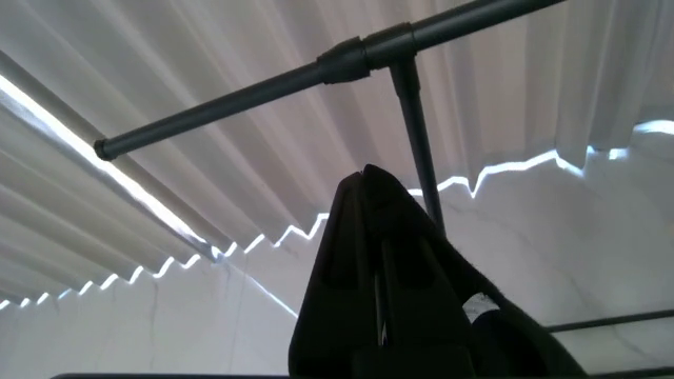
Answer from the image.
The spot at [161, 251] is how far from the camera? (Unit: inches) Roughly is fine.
66in
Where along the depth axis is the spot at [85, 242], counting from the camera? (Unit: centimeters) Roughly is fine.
158cm
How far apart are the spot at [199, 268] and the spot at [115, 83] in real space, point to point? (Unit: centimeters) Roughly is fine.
99cm
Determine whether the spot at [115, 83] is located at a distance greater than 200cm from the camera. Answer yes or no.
No
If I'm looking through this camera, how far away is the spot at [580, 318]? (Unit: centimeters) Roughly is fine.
105cm
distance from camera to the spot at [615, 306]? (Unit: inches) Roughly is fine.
41in
